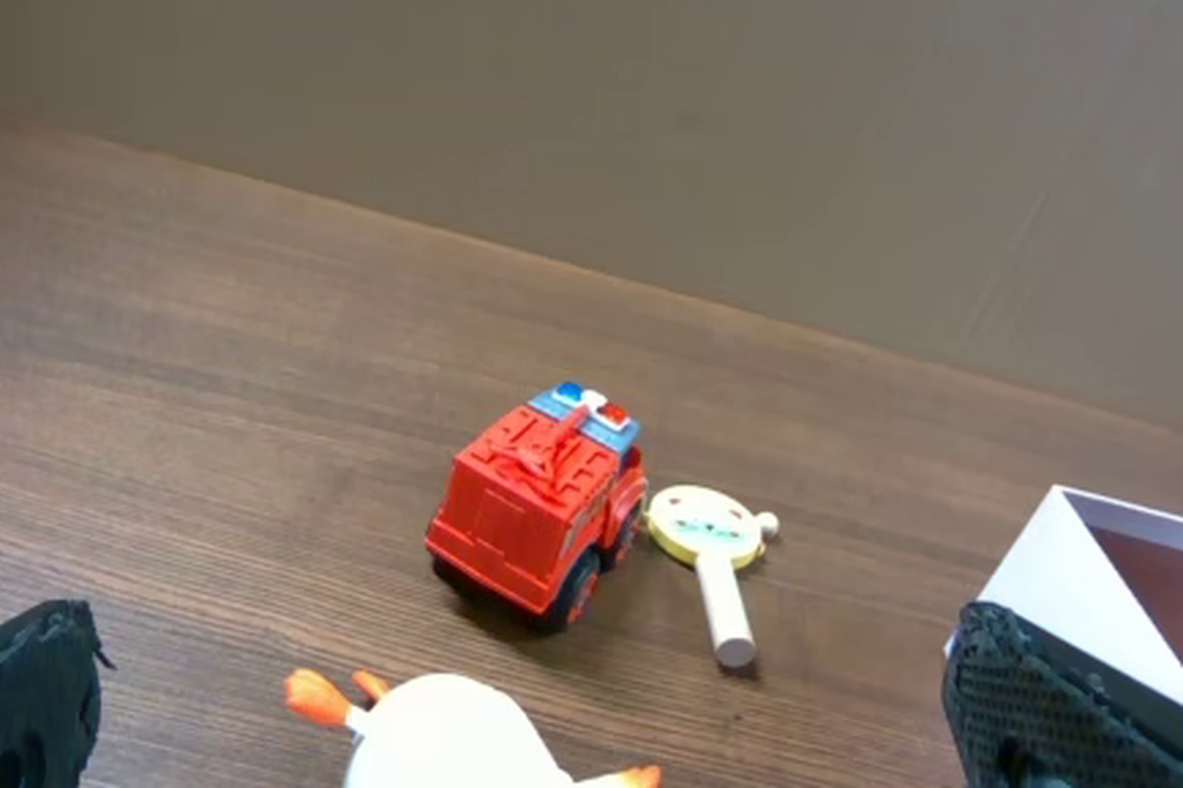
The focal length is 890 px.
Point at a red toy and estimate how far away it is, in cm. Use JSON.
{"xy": [546, 489], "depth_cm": 29.8}
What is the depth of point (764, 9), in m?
0.534
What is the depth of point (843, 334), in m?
0.627
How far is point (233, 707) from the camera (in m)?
0.273
